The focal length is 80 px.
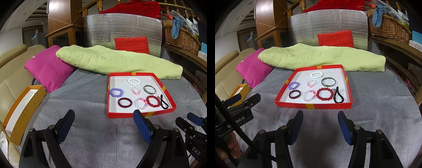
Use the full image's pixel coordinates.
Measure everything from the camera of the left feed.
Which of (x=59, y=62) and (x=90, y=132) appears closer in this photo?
(x=90, y=132)

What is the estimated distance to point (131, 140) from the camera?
0.17 m

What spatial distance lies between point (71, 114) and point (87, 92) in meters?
0.25

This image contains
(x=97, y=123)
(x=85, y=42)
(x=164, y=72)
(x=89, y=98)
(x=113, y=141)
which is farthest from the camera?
(x=85, y=42)

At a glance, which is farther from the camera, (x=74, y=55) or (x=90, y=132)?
(x=74, y=55)

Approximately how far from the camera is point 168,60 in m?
0.82

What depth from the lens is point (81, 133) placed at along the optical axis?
7.83 inches

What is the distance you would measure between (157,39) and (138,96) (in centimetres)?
92.4

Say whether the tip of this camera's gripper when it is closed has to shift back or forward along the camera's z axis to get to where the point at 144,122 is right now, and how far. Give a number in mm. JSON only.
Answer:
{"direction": "back", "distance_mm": 52}

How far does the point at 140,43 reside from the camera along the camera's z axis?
74.8 cm

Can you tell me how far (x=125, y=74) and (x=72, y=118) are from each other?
0.39m

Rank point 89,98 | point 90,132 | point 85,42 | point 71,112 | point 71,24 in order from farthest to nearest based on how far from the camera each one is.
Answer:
1. point 85,42
2. point 71,24
3. point 89,98
4. point 90,132
5. point 71,112

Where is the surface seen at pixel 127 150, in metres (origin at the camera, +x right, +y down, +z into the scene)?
(0.063, 0.160, 0.152)

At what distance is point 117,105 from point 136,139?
13.8 centimetres

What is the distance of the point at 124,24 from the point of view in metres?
0.70

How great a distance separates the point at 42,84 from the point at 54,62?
15.6cm

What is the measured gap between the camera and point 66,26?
23.76 inches

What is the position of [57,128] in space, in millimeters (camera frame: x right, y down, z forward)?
(-49, 43, 67)

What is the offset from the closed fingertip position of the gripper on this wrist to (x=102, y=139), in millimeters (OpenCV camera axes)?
(-1, 103, 55)

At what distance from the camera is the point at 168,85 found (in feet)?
1.16

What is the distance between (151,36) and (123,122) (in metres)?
1.03

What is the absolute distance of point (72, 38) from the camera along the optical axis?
0.72 meters

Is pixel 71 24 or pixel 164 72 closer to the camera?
pixel 164 72

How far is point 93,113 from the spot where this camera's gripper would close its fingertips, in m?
0.14

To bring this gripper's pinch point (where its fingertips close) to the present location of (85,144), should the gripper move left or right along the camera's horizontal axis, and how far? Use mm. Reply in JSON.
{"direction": "left", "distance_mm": 47}

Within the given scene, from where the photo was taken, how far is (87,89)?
372 mm

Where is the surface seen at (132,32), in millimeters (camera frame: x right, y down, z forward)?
(360, -681, 745)
